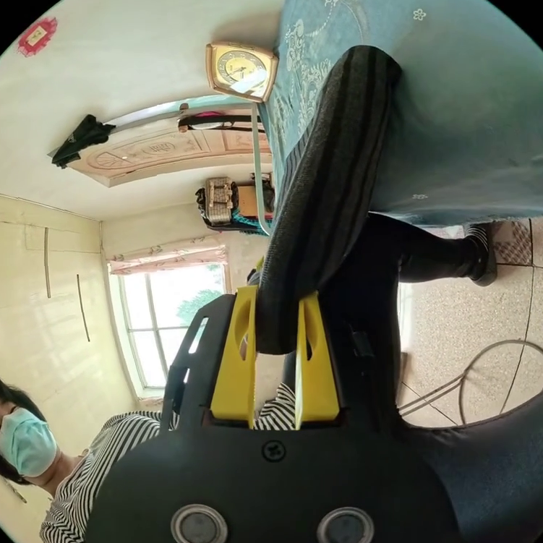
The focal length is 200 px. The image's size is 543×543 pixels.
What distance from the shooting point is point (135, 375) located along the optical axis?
10.813ft

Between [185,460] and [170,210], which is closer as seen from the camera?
[185,460]

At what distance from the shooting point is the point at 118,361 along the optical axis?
307.7 cm

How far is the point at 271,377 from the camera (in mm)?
3535

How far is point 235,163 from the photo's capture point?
2202mm

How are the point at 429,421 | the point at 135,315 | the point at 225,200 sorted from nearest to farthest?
the point at 429,421 → the point at 225,200 → the point at 135,315

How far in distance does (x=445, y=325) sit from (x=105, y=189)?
3.480m

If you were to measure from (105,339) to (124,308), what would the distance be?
71.5 cm

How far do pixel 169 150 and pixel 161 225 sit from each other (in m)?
1.708

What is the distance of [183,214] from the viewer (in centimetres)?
318.8

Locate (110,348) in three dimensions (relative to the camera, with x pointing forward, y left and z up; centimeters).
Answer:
(292.0, 301.1, -133.4)

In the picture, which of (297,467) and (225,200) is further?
(225,200)

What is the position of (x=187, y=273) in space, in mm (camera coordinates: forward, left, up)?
(3398, 1461, -18)

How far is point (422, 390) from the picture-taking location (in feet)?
2.473

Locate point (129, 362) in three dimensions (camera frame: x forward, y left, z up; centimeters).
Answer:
(321.9, 285.4, -171.7)

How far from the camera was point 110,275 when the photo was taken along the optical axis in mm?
3116

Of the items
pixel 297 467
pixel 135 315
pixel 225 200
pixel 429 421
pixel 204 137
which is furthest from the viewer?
pixel 135 315

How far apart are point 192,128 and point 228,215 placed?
4.413 ft

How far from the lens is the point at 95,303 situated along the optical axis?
2763 mm

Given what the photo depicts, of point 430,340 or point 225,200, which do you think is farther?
point 225,200

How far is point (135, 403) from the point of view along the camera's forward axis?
3.141 metres

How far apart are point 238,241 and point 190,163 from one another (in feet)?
4.917

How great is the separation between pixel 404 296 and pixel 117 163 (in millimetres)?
2771
